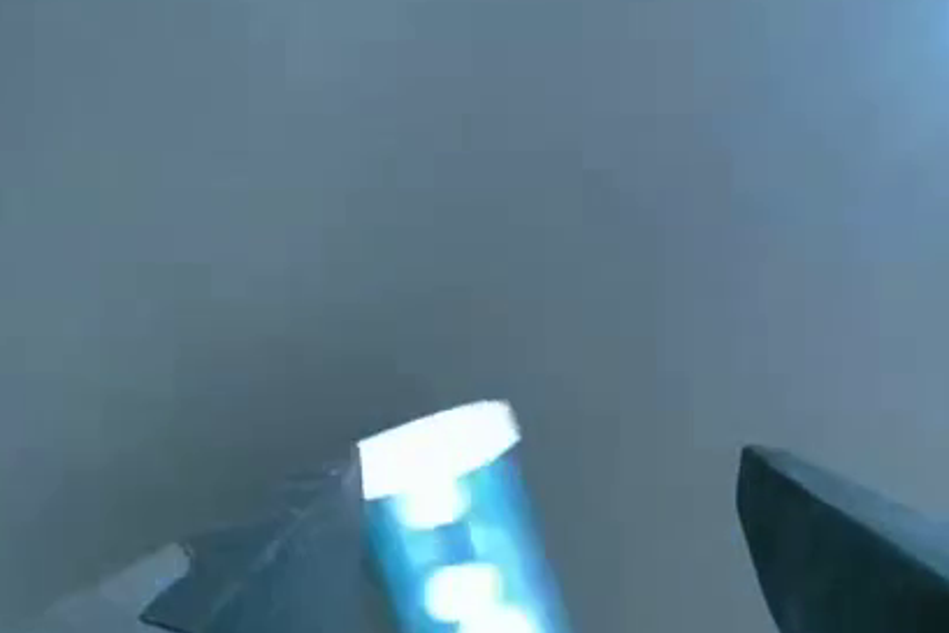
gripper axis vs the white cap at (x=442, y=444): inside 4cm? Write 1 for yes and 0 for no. 1
